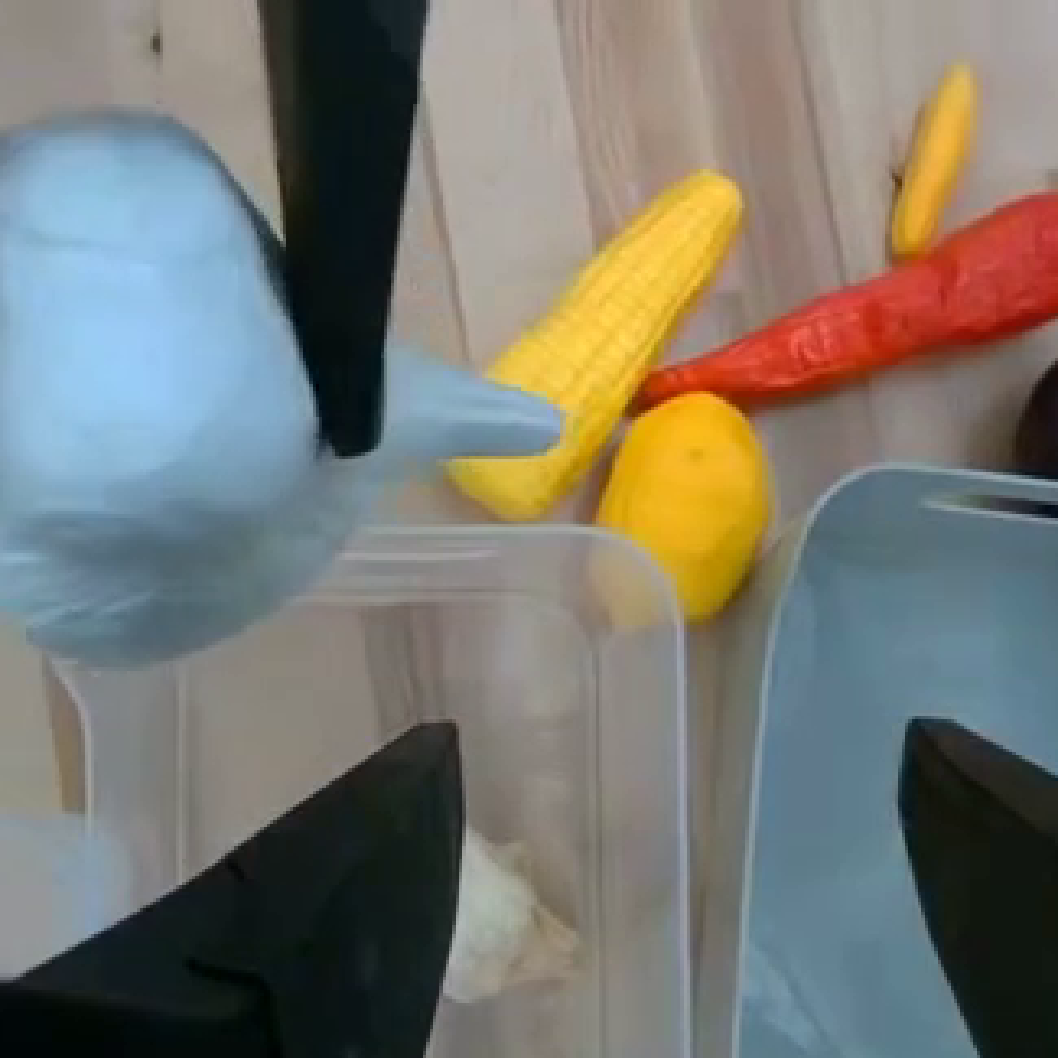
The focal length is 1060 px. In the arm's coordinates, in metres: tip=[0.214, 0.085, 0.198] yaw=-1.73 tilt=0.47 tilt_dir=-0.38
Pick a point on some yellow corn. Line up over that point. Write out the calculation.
Yellow corn: pixel (597, 333)
Spot straight below the gripper: (542, 721)
Error right in the image ~ 0.011 m
Error up in the image ~ 0.107 m
Image right, in the arm's axes = (cos(yaw), sin(yaw)) = (cos(-1.73), sin(-1.73)) = (-0.159, -0.987)
Image up, in the arm's axes = (-sin(yaw), cos(yaw)) = (0.987, -0.159)
Move = error right * image right + error up * image up = 0.011 * (-0.159, -0.987) + 0.107 * (0.987, -0.159) = (0.104, -0.028) m
New position = tip + move = (0.214, 0.085) + (0.104, -0.028) = (0.318, 0.057) m
Distance to move = sqrt(0.104**2 + (-0.028)**2) = 0.108 m
Already lined up (within 0.02 m)? 0.108 >= 0.02, so no
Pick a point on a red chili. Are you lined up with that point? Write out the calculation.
Red chili: pixel (874, 307)
Spot straight below the gripper: (542, 721)
Error right in the image ~ 0.094 m
Error up in the image ~ 0.121 m
Image right, in the arm's axes = (cos(yaw), sin(yaw)) = (cos(-1.73), sin(-1.73)) = (-0.159, -0.987)
Image up, in the arm's axes = (-sin(yaw), cos(yaw)) = (0.987, -0.159)
Move = error right * image right + error up * image up = 0.094 * (-0.159, -0.987) + 0.121 * (0.987, -0.159) = (0.104, -0.112) m
New position = tip + move = (0.214, 0.085) + (0.104, -0.112) = (0.318, -0.027) m
Distance to move = sqrt(0.104**2 + (-0.112)**2) = 0.153 m
Lined up (within 0.02 m)? 0.153 >= 0.02, so no
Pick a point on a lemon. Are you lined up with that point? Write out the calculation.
Lemon: pixel (685, 506)
Spot straight below the gripper: (542, 721)
Error right in the image ~ 0.034 m
Error up in the image ~ 0.058 m
Image right, in the arm's axes = (cos(yaw), sin(yaw)) = (cos(-1.73), sin(-1.73)) = (-0.159, -0.987)
Image up, in the arm's axes = (-sin(yaw), cos(yaw)) = (0.987, -0.159)
Move = error right * image right + error up * image up = 0.034 * (-0.159, -0.987) + 0.058 * (0.987, -0.159) = (0.052, -0.043) m
New position = tip + move = (0.214, 0.085) + (0.052, -0.043) = (0.266, 0.042) m
Distance to move = sqrt(0.052**2 + (-0.043)**2) = 0.067 m
Lined up (within 0.02 m)? 0.067 >= 0.02, so no
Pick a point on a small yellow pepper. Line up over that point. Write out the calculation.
Small yellow pepper: pixel (932, 154)
Spot straight below the gripper: (542, 721)
Error right in the image ~ 0.120 m
Error up in the image ~ 0.178 m
Image right, in the arm's axes = (cos(yaw), sin(yaw)) = (cos(-1.73), sin(-1.73)) = (-0.159, -0.987)
Image up, in the arm's axes = (-sin(yaw), cos(yaw)) = (0.987, -0.159)
Move = error right * image right + error up * image up = 0.120 * (-0.159, -0.987) + 0.178 * (0.987, -0.159) = (0.157, -0.147) m
New position = tip + move = (0.214, 0.085) + (0.157, -0.147) = (0.371, -0.062) m
Distance to move = sqrt(0.157**2 + (-0.147)**2) = 0.215 m
Already lined up (within 0.02 m)? 0.215 >= 0.02, so no
